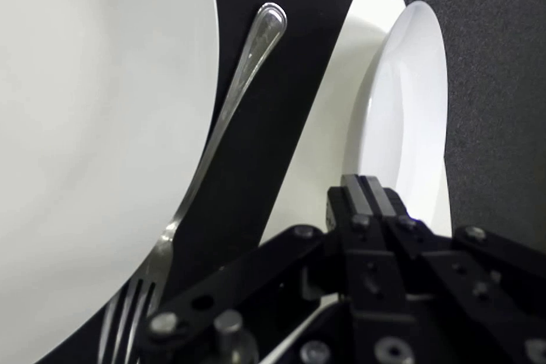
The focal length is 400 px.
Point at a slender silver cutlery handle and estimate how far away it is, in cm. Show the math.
Position in the image: (271, 20)
Opposite edges: (170, 240), (278, 5)
Apparent span = sqrt((278 - 170)**2 + (240 - 5)**2) = 259 px
Actual span ~ 13.0 cm
Depth = focal length * actual span / apparent span = 400 * 13.0 / 259 = 20.1 cm
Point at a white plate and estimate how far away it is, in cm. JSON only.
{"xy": [65, 29], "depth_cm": 14.5}
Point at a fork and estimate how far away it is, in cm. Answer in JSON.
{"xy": [140, 301], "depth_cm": 18.5}
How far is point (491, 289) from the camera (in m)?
0.089
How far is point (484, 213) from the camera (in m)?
2.237
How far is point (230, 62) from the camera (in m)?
0.198
